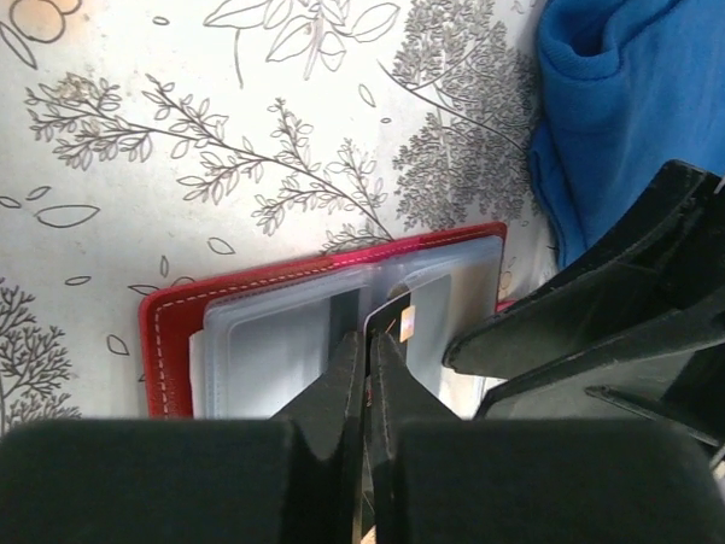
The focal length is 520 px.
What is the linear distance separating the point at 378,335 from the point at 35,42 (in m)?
0.097

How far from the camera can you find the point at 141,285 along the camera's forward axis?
0.395 ft

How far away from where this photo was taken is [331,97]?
5.68 inches

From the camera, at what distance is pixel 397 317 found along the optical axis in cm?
16.3

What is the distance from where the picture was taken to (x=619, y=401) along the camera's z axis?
164mm

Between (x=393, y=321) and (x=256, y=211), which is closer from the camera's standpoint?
(x=256, y=211)

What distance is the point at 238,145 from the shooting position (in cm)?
12.8

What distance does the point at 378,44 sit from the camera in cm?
15.1

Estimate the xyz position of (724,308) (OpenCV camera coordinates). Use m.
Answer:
(0.110, 0.011, 0.153)

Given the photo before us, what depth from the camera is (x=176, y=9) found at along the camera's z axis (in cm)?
10.9

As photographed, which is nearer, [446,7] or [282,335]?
[282,335]

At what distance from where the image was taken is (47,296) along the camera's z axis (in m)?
0.107

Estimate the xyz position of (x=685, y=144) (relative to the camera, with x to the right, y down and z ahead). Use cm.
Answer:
(18.0, -7.1, 28.1)

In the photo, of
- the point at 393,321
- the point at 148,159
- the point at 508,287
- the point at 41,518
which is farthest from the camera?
the point at 508,287

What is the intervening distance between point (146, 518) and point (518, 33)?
21.4 centimetres

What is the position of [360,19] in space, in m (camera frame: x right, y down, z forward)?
(-0.001, -0.070, 0.144)

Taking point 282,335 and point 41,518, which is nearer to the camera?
point 41,518

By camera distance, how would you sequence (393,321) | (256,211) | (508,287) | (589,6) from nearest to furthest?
(256,211) → (393,321) → (589,6) → (508,287)

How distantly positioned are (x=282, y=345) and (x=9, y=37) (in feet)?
0.295

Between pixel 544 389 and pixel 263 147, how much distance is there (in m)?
0.110

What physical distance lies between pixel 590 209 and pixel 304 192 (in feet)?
0.516

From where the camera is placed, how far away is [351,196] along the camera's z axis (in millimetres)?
160
